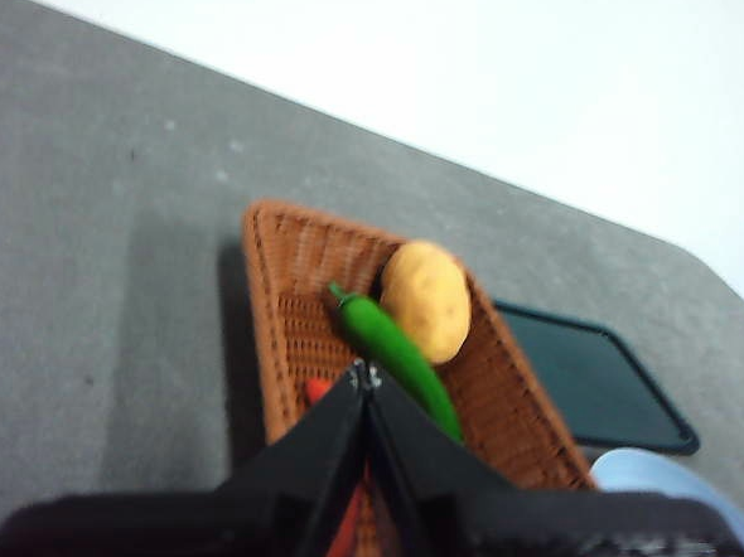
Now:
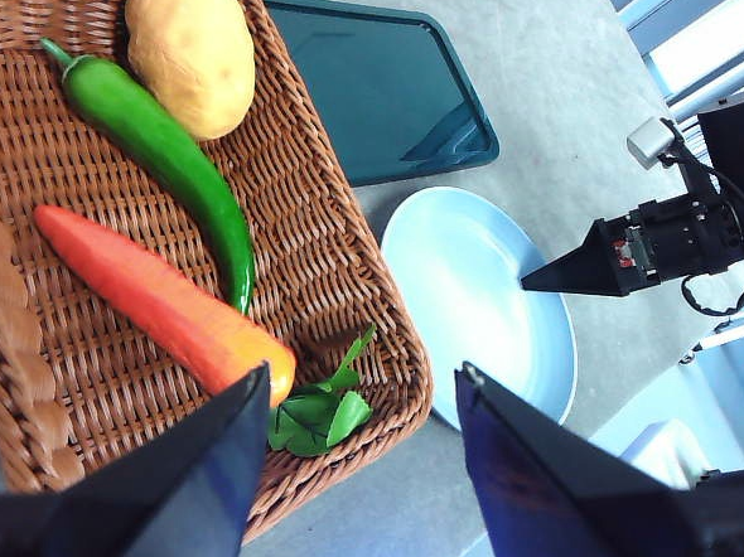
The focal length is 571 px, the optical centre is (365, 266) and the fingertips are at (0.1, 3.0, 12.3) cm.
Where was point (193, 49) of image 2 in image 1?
[428, 290]
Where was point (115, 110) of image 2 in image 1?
[369, 326]
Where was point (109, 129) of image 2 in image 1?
[361, 341]
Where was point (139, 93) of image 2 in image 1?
[387, 319]
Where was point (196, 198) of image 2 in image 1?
[420, 394]
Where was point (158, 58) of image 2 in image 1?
[403, 297]
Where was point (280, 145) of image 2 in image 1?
[490, 373]
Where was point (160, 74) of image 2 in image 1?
[403, 309]
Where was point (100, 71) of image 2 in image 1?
[363, 302]
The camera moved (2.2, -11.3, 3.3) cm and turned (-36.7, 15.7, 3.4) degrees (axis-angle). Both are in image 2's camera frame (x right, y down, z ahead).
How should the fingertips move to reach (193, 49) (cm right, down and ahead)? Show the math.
Same point in image 1: (428, 290)
Lens distortion: small
With the camera's turn undone = (428, 290) rotated by (36.7, -15.7, -3.4) degrees = (249, -127)
Disparity in y = -127 − 49 = -176 px
Pixels from centre = -127 − 266 = -393 px
Depth = (focal length × move down − pixels from centre × move ahead) ÷ disparity = (571 × (-11.3) − (-393) × 3.3) ÷ (-176) = (-6452.3 − (-1296.9)) ÷ (-176) = -5155.4 ÷ (-176) = 29.3 cm
Right of the camera = (x − centre x) × depth ÷ focal length = (193 − 365) × 29.3 ÷ 571 = -8.8 cm
Down from the camera = (y − centre y) × depth ÷ focal length = (49 − 266) × 29.3 ÷ 571 = -11.1 cm
Offset = (right, down, depth) − fingertips = (-8.8, -11.1, 29.3) − (0.1, 3.0, 12.3) = (-8.9, -14.1, 17.0) cm
Is that point where the fingertips would close? no
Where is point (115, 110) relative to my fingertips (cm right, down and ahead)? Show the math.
Same point in image 1: (369, 326)
Lens distortion: small
With the camera's turn undone = (369, 326) rotated by (36.7, -15.7, -3.4) degrees = (182, -76)
Disparity in y = -76 − 110 = -186 px
Pixels from centre = -76 − 266 = -342 px
Depth = (focal length × move down − pixels from centre × move ahead) ÷ disparity = (571 × (-11.3) − (-342) × 3.3) ÷ (-186) = (-6452.3 − (-1128.6)) ÷ (-186) = -5323.7 ÷ (-186) = 28.6 cm
Right of the camera = (x − centre x) × depth ÷ focal length = (115 − 365) × 28.6 ÷ 571 = -12.5 cm
Down from the camera = (y − centre y) × depth ÷ focal length = (110 − 266) × 28.6 ÷ 571 = -7.8 cm
Offset = (right, down, depth) − fingertips = (-12.5, -7.8, 28.6) − (0.1, 3.0, 12.3) = (-12.6, -10.8, 16.3) cm
Is that point where the fingertips would close? no
